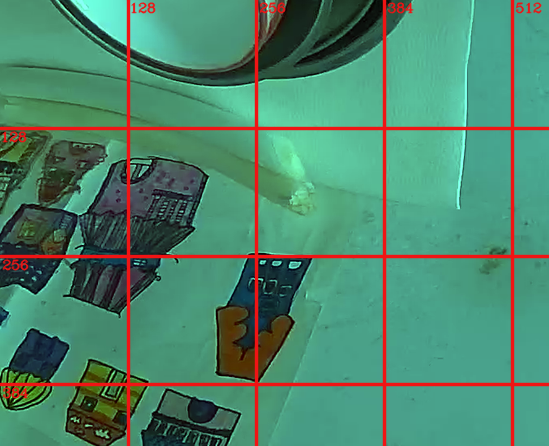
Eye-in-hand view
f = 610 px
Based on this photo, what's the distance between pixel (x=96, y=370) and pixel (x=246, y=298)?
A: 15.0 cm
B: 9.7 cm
B
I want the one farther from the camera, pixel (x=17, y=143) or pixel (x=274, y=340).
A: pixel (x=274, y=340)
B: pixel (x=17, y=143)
B
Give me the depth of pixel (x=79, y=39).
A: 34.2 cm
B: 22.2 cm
A
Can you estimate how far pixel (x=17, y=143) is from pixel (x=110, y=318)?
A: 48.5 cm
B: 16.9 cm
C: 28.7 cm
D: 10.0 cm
B
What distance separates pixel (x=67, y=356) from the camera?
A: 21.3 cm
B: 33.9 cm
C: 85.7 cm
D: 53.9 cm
B
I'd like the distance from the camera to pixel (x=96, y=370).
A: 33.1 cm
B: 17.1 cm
A
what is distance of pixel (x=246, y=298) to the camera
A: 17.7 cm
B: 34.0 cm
B
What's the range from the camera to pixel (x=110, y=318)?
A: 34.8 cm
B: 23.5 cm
A
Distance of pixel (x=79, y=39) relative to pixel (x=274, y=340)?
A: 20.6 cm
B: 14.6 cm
A
